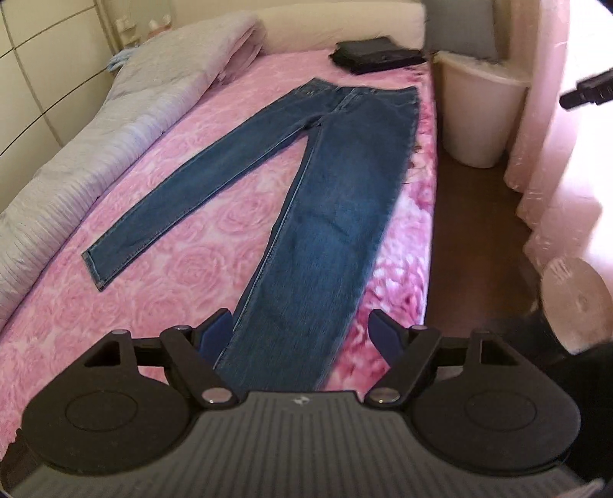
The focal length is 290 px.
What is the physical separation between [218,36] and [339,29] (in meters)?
0.55

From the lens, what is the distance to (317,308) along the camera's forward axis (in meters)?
0.38

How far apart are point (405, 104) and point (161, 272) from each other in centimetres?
71.2

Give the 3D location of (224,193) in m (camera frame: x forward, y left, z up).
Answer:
(0.574, 0.175, 0.131)

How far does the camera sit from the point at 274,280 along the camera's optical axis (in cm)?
41.1

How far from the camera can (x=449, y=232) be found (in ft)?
3.31

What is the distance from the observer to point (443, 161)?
1.26 meters

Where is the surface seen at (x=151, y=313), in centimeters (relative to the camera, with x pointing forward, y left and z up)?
(42.2, 26.3, -9.8)

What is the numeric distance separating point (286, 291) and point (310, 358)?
0.339ft

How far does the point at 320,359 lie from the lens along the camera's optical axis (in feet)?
1.09

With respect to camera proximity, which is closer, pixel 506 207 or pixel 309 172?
pixel 309 172

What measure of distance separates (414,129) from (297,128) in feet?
0.93

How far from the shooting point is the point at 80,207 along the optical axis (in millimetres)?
606

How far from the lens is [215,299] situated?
420 mm

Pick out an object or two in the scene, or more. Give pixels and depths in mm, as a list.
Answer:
- grey quilt [115,134]: 713 mm
- pink rose sheet [192,268]: 465 mm
- jeans [325,215]: 467 mm

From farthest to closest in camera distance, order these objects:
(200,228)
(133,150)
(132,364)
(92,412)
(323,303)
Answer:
(133,150), (200,228), (323,303), (132,364), (92,412)

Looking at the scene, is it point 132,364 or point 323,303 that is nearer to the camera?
point 132,364

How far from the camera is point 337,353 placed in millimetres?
339
